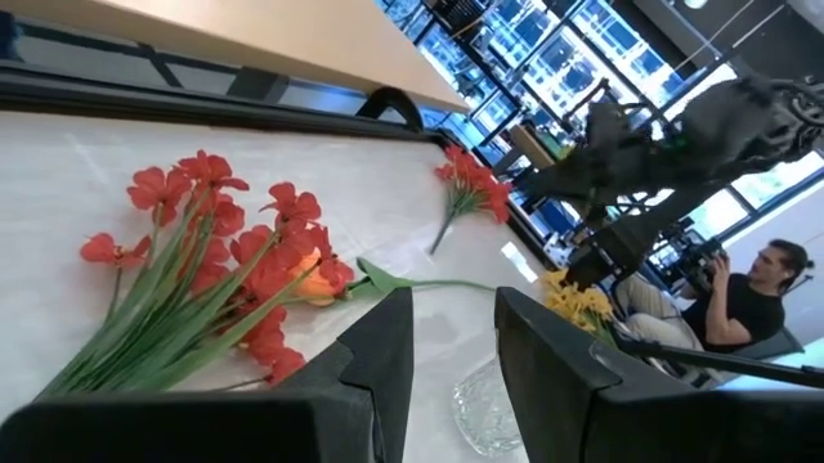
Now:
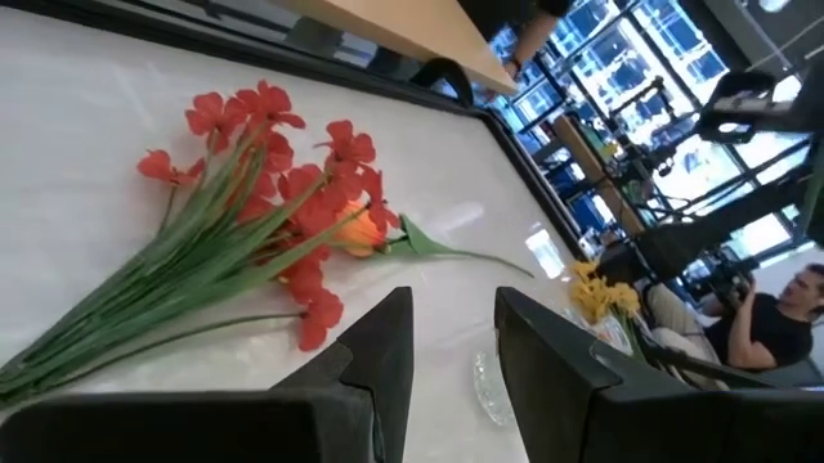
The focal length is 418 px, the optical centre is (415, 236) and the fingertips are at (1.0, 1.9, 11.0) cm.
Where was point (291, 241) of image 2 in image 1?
[247, 307]
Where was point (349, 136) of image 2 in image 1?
[292, 197]
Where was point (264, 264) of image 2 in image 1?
[223, 334]
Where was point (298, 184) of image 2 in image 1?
[249, 246]
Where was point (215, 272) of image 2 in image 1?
[170, 351]
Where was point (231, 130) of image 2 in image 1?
[176, 200]
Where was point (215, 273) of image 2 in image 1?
[170, 352]
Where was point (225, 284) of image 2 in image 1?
[181, 364]
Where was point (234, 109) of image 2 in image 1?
[177, 181]
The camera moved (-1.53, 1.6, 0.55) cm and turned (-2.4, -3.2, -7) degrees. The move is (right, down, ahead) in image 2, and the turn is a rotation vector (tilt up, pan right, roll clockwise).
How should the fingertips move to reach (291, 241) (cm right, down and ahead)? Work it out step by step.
Same point in image 1: (247, 307)
Lens distortion: small
Without the rotation = (247, 307) rotated by (2.4, 3.2, 7) degrees = (268, 269)
Parallax in y = 269 - 241 = 28 px
Pixels from centre = 269 - 236 = 33 px
Depth = (focal length × move down - pixels from centre × move ahead) / parallax = (418 × 1.6 - 33 × 0.55) / 28 = (668.8 - 18.15) / 28 = 650.65 / 28 = 23.2 cm
Right of the camera = (x - centre x) × depth / focal length = (291 - 415) × 23.2 / 418 = -6.9 cm
Down from the camera = (y - centre y) × depth / focal length = (241 - 236) × 23.2 / 418 = 0.3 cm
From the fingertips = (right, down, depth) - fingertips = (-6.9, 0.3, 23.2) - (1.0, 1.9, 11.0) = (-7.9, -1.6, 12.2) cm
Would the fingertips close on that exact spot? no
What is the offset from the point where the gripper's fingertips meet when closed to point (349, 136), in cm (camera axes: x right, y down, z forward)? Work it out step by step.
Same point in image 1: (292, 197)
Lens distortion: small
Without the rotation = (292, 197) rotated by (2.4, 3.2, 7) degrees = (323, 167)
Parallax in y = 167 - 136 = 31 px
Pixels from centre = 167 - 236 = -69 px
Depth = (focal length × move down - pixels from centre × move ahead) / parallax = (418 × 1.6 - (-69) × 0.55) / 31 = (668.8 - (-37.95)) / 31 = 706.75 / 31 = 22.8 cm
Right of the camera = (x - centre x) × depth / focal length = (349 - 415) × 22.8 / 418 = -3.6 cm
Down from the camera = (y - centre y) × depth / focal length = (136 - 236) × 22.8 / 418 = -5.5 cm
From the fingertips = (right, down, depth) - fingertips = (-3.6, -5.5, 22.8) - (1.0, 1.9, 11.0) = (-4.6, -7.4, 11.8) cm
Would the fingertips close on that exact spot? no
